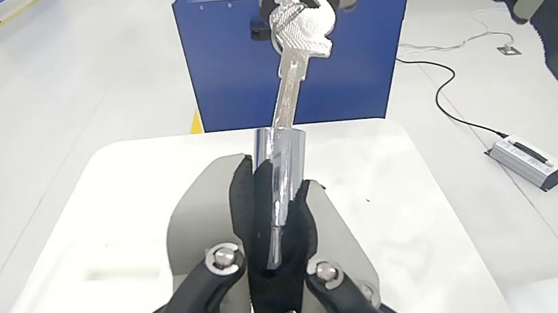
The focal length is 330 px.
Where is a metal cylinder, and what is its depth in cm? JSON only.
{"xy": [280, 146], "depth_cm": 11.4}
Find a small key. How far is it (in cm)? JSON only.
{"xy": [301, 22], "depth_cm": 13.0}
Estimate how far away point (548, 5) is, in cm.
13.8
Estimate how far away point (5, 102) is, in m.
2.08
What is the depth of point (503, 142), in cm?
140.1
